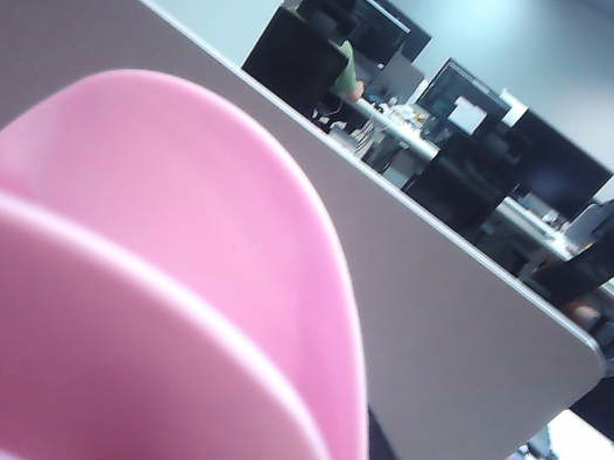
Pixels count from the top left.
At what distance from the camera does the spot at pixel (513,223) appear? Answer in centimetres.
About 321.0 centimetres

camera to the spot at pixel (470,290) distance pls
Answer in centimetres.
About 52.0 centimetres

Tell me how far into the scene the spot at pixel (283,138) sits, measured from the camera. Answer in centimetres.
About 49.4 centimetres

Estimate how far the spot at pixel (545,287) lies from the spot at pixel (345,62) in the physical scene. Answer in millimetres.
About 1858 millimetres

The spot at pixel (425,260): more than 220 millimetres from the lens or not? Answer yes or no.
Yes

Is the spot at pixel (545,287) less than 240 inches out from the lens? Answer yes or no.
Yes

